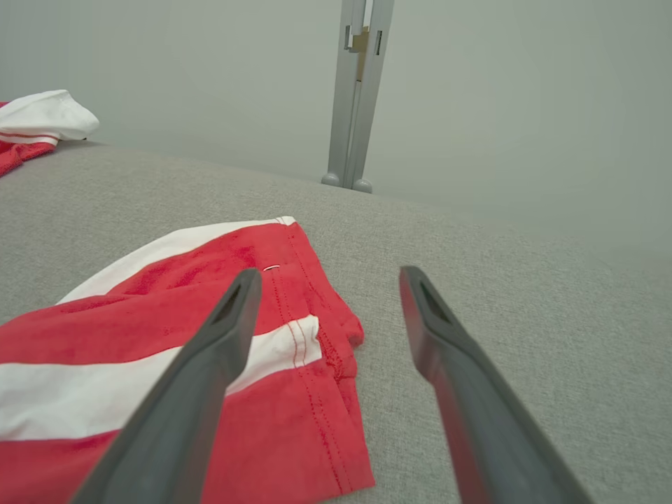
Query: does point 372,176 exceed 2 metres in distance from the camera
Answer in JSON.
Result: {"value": false}
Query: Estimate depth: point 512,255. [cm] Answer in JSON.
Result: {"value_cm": 34.6}
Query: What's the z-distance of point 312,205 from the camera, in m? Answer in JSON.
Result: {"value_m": 0.370}
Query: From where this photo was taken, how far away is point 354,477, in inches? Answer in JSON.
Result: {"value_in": 6.5}
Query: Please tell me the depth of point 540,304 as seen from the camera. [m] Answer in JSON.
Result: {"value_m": 0.293}
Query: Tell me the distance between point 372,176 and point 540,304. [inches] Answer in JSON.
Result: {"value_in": 18.7}
